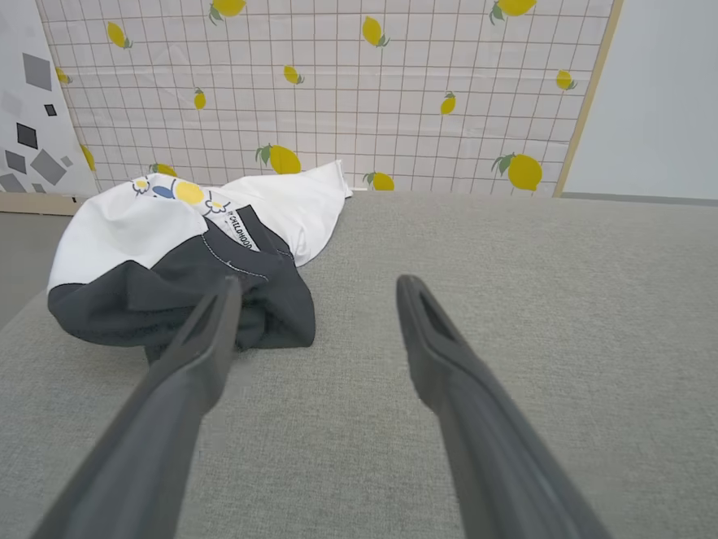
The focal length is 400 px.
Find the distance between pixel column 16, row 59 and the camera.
The camera is 32.4in from pixel column 16, row 59.
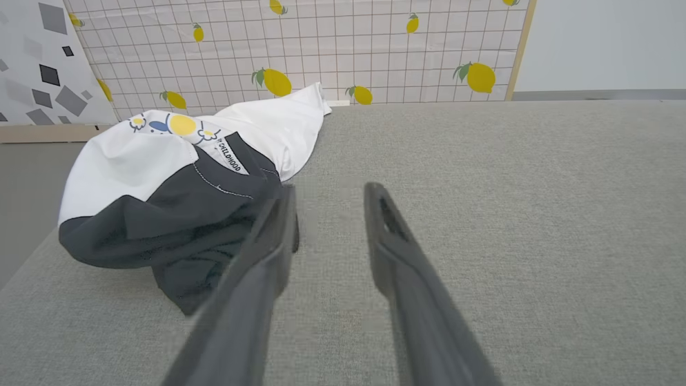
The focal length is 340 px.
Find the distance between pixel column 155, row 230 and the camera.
The camera is 8.0in from pixel column 155, row 230.
